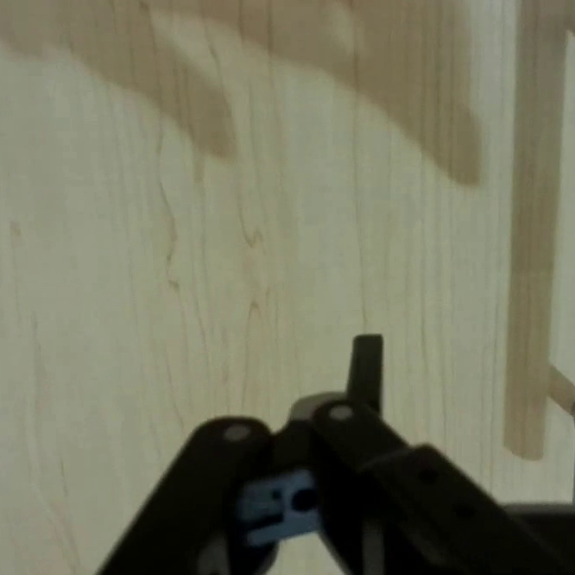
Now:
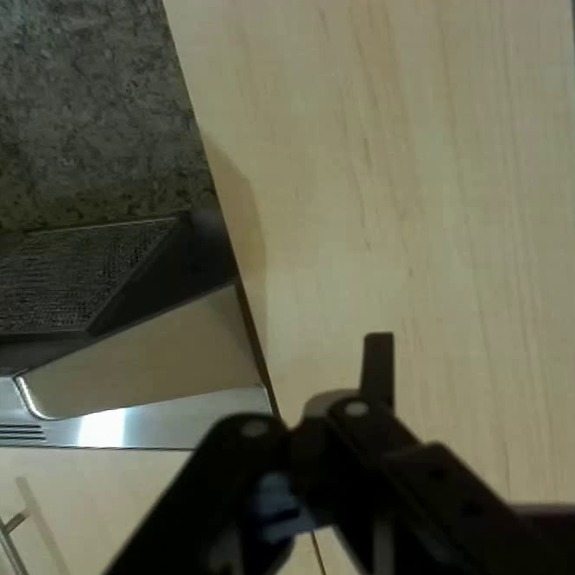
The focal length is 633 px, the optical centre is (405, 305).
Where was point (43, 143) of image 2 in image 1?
out of view
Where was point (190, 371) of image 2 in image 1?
out of view
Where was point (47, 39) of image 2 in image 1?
out of view
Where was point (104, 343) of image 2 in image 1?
out of view
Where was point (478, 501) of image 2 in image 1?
on the gripper
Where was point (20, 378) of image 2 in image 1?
out of view
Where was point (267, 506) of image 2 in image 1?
on the gripper
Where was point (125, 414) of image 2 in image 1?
out of view
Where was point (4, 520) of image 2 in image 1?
out of view
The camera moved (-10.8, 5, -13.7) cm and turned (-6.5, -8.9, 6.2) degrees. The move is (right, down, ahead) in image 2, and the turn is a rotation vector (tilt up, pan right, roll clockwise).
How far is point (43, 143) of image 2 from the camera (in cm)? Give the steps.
Same point in image 1: out of view, so can't triangulate
Depth by eye ≈ 82.1 cm
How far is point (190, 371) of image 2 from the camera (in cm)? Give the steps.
Same point in image 1: out of view, so can't triangulate
Depth by eye ≈ 45.8 cm
